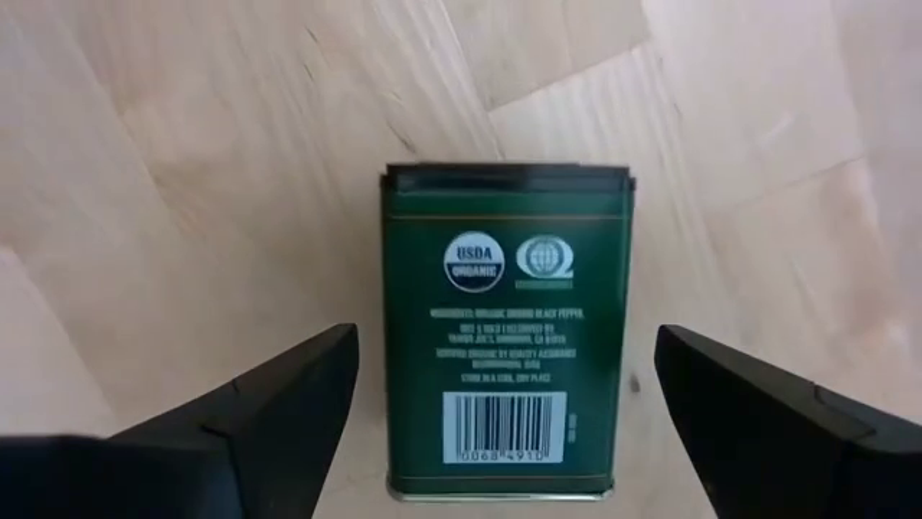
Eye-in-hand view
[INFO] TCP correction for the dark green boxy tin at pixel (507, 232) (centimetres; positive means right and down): -0.1, -2.6
